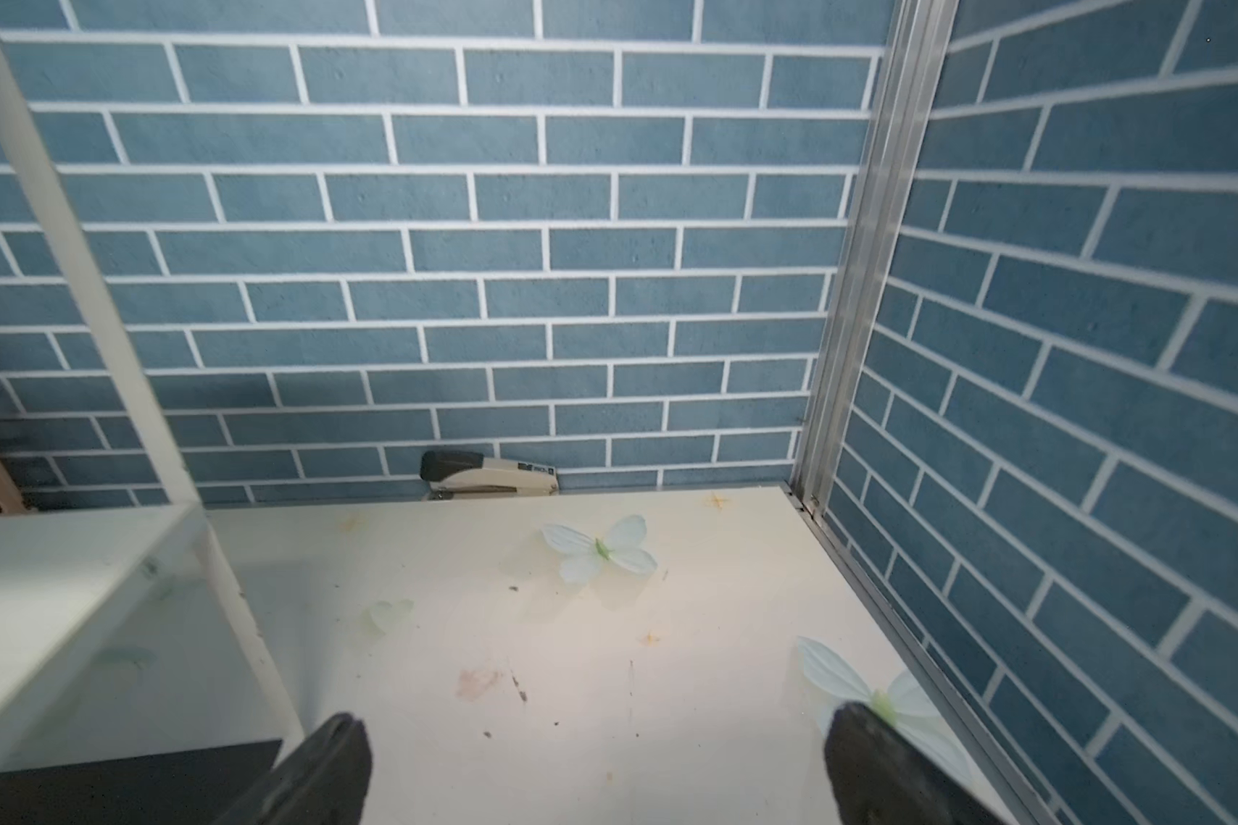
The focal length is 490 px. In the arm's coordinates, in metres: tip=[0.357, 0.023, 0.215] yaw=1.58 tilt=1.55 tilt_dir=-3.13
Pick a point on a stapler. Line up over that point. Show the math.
Stapler: pixel (488, 476)
Spot straight below the gripper: below the image
Gap right in the image: about -0.106 m
Gap up in the image: about 0.382 m
Image right, in the arm's axes = (cos(yaw), sin(yaw)) = (cos(1.58), sin(1.58)) = (-0.009, 1.000)
Image up, in the arm's axes = (-sin(yaw), cos(yaw)) = (-1.000, -0.009)
Move = gap right * image right + gap up * image up = -0.106 * (-0.009, 1.000) + 0.382 * (-1.000, -0.009) = (-0.381, -0.109) m
Target = tip + move = (0.357, 0.023) + (-0.381, -0.109) = (-0.024, -0.086) m
Distance to move = sqrt((-0.381)^2 + (-0.109)^2) = 0.396 m
Lined up before moving (within 0.02 m)? 0.396 >= 0.02, so no
